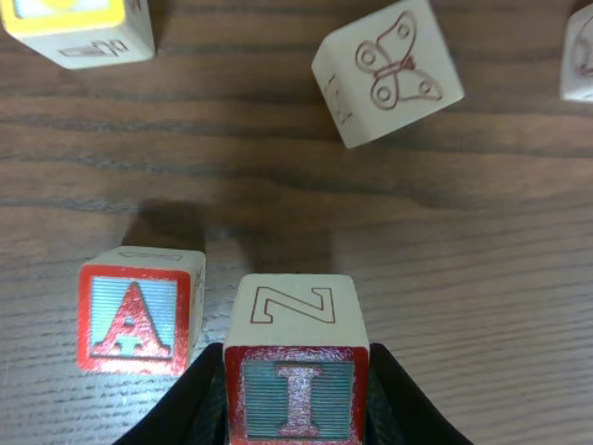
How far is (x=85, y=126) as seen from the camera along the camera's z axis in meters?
0.13

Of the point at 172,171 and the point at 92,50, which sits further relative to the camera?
the point at 172,171

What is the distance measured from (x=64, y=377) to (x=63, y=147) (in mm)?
78

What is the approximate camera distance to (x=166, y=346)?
0.11 metres

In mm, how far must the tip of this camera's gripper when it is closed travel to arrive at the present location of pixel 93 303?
54

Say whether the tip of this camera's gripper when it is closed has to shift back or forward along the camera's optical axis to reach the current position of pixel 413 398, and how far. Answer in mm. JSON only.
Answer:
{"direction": "back", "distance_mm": 28}

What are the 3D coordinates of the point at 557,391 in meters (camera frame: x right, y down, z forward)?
(0.102, 0.066, 0.156)

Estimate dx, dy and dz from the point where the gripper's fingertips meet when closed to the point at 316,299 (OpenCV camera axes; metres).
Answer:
(0.007, -0.015, 0.002)

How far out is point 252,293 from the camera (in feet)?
0.33

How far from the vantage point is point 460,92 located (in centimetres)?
11.0

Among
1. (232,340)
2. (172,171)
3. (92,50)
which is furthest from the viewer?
(172,171)

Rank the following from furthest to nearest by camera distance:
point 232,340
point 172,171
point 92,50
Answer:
point 172,171 > point 92,50 > point 232,340

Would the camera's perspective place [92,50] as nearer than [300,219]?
Yes

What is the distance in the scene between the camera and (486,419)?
0.506 feet

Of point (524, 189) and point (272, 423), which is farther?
point (524, 189)

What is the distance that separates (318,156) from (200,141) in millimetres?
40

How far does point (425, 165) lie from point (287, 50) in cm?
6.2

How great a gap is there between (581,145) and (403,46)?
0.09m

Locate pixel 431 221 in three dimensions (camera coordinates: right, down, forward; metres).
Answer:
(0.048, 0.000, 0.144)

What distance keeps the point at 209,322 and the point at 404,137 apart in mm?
93

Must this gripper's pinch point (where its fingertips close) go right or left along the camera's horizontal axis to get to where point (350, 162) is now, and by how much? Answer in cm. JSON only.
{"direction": "right", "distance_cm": 2.0}

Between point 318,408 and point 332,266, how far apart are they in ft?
0.21

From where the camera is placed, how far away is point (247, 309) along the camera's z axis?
93 millimetres

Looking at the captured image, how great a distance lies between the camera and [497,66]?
0.14 m

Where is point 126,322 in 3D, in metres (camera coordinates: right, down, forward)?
(-0.046, 0.027, 0.107)

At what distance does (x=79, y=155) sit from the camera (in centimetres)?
13.0

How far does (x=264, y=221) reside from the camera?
138 millimetres
